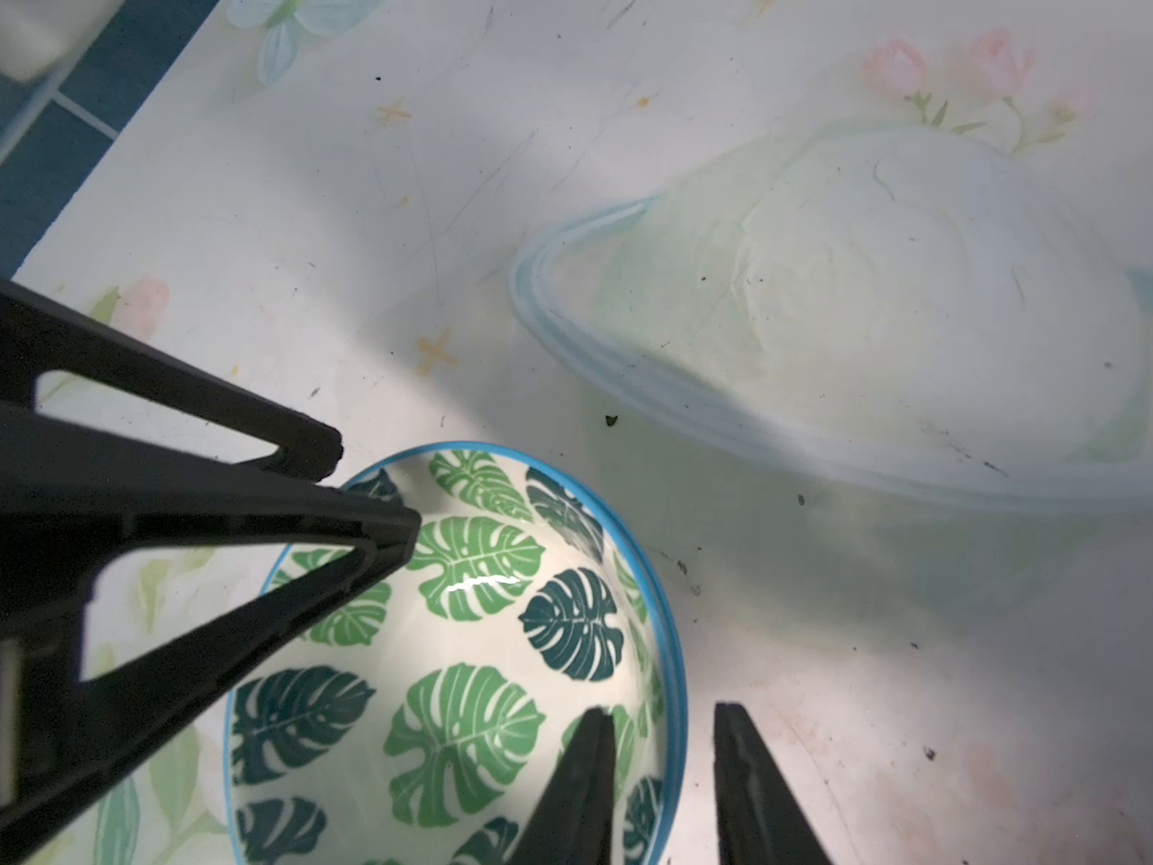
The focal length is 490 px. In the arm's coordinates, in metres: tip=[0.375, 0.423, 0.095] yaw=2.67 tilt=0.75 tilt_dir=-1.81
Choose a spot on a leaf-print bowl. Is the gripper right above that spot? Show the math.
Leaf-print bowl: at (406, 722)
Going straight down, the gripper lands at: (654, 711)
Offset right in the image ≈ -0.084 m
Offset up in the image ≈ -0.015 m
Image right, in the arm's axes = (cos(yaw), sin(yaw)) = (cos(2.67), sin(2.67)) = (-0.891, 0.454)
Image up, in the arm's axes = (-sin(yaw), cos(yaw)) = (-0.454, -0.891)
Move = offset right · image right + offset up · image up = -0.084 · (-0.891, 0.454) + (-0.015) · (-0.454, -0.891) = (0.082, -0.025) m
Target = tip + move = (0.375, 0.423) + (0.082, -0.025) = (0.457, 0.398) m
Distance to move = √(0.082² + (-0.025)²) = 0.086 m
Lined up (within 0.02 m)? 0.086 ≥ 0.02, so no
